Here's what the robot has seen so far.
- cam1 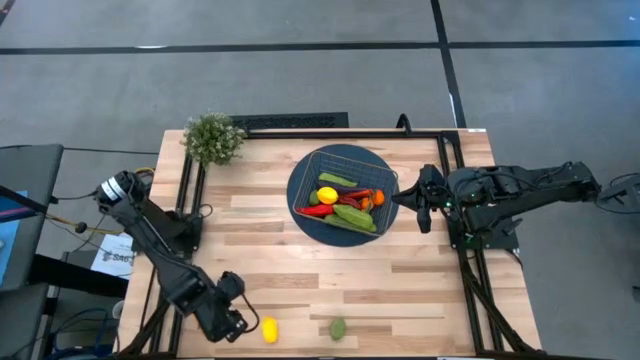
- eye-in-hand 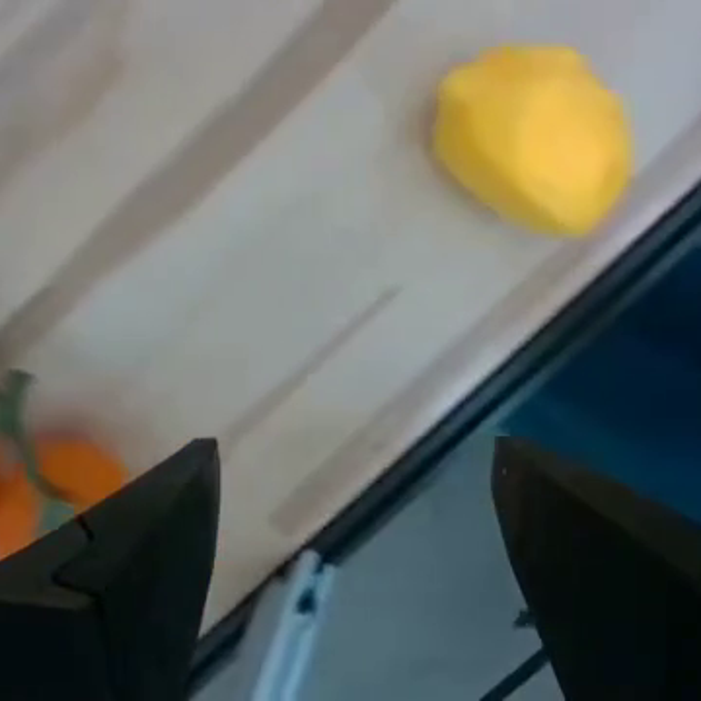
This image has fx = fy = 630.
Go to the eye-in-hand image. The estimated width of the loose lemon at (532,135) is 60 millimeters.
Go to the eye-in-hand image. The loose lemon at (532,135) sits 175 millimeters from the camera.
